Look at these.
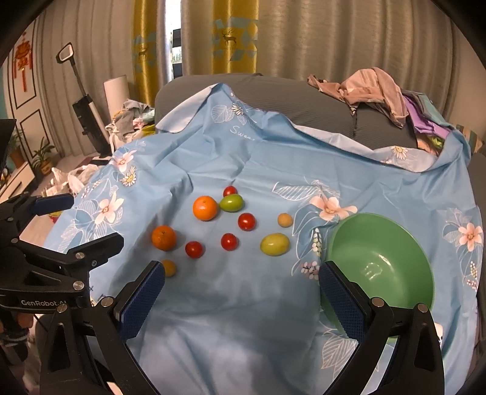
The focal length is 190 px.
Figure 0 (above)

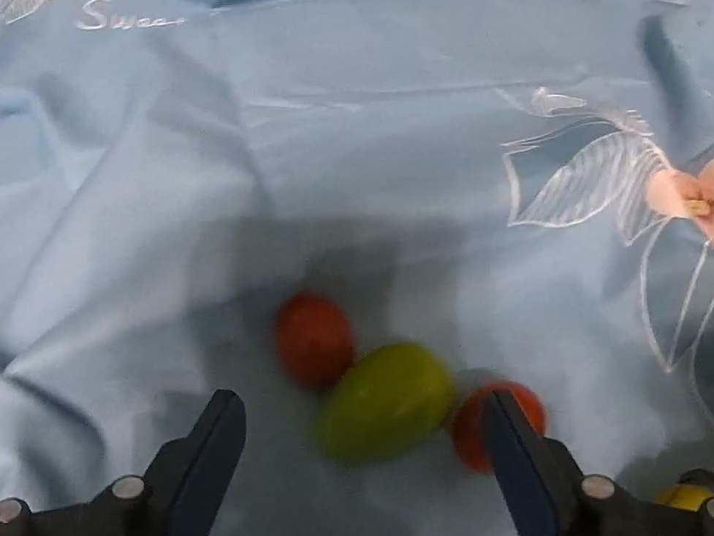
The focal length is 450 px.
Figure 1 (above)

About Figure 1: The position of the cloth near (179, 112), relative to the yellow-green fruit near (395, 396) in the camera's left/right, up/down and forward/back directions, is 92 mm left, 108 mm up and 55 mm forward.
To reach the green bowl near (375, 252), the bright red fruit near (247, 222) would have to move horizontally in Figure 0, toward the right.
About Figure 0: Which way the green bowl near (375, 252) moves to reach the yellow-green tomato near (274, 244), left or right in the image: left.
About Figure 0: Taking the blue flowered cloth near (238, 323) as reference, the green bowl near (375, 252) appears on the right side in the photo.
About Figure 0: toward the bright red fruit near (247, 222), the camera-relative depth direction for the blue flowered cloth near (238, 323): farther
